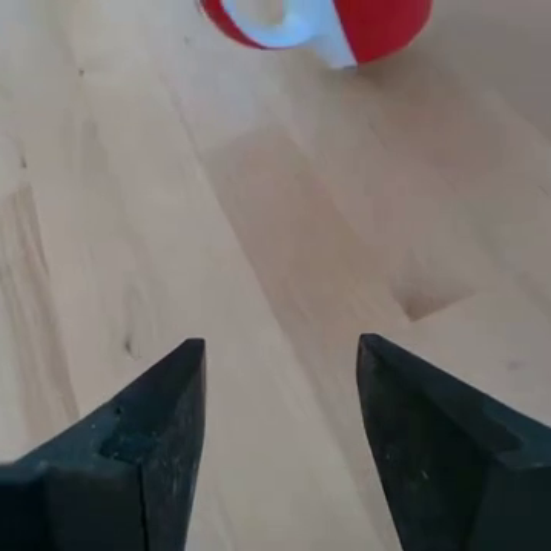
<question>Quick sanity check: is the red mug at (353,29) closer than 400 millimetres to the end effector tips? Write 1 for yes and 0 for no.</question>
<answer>1</answer>
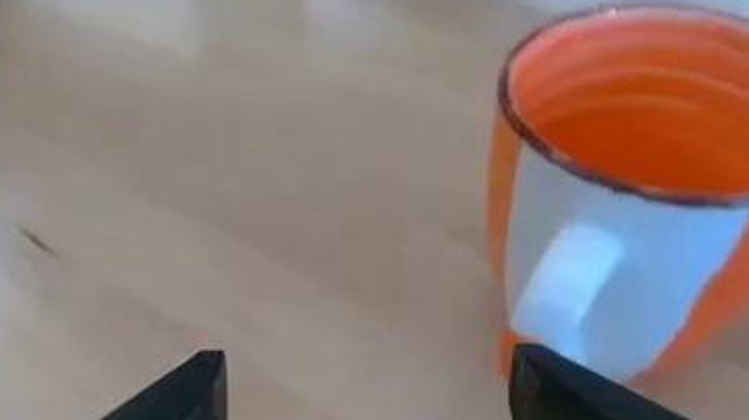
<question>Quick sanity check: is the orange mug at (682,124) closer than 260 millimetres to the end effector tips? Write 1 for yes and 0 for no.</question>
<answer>1</answer>
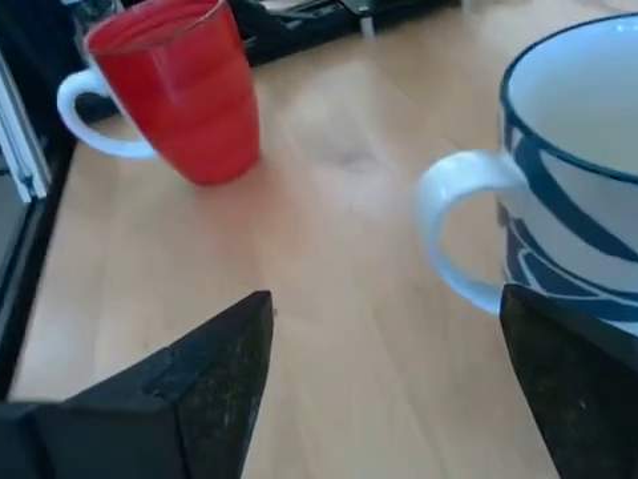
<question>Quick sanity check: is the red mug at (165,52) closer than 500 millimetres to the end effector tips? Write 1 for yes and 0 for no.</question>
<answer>1</answer>
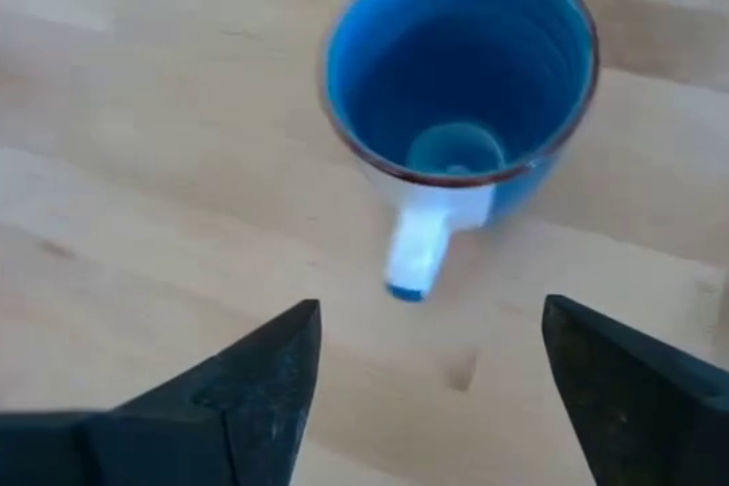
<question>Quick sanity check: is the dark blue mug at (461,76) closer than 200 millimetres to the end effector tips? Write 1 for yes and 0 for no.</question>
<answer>1</answer>
